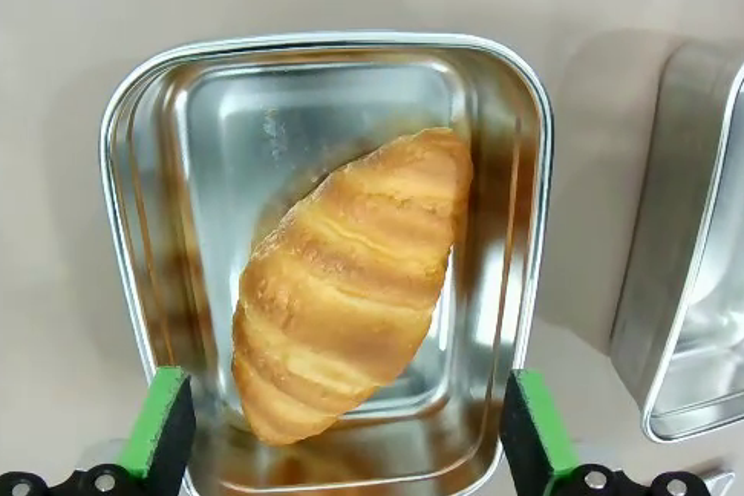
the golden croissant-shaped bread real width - 2.6 inches
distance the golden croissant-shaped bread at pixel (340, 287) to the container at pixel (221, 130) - 2.8 inches
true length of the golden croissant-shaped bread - 4.8 inches
